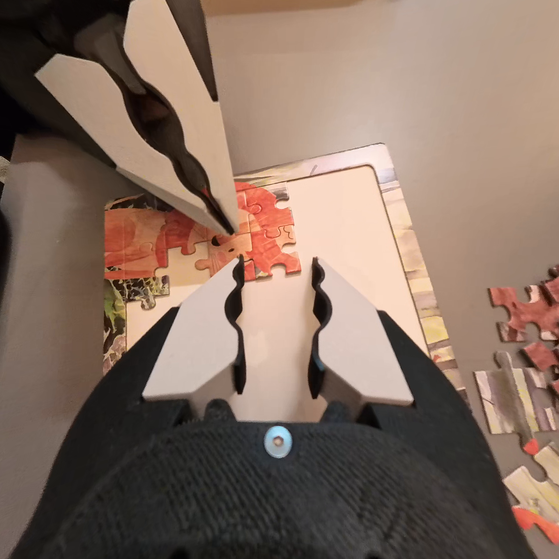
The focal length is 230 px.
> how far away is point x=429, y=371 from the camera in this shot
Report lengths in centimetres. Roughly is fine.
7 centimetres
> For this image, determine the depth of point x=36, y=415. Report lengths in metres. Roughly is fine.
0.15 metres
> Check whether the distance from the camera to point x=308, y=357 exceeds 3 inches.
yep
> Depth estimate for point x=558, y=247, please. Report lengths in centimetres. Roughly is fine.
14 centimetres
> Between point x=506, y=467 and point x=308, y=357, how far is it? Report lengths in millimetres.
113 millimetres
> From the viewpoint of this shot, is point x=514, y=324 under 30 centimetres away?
yep
